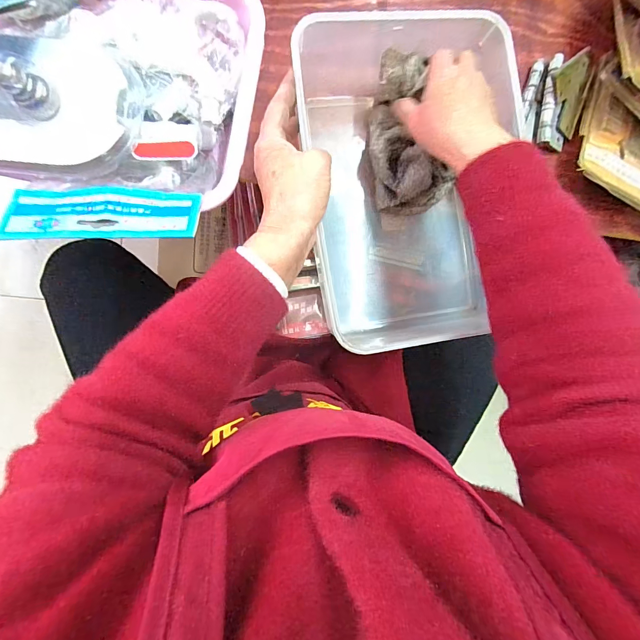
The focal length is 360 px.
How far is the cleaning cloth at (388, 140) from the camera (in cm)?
39.4
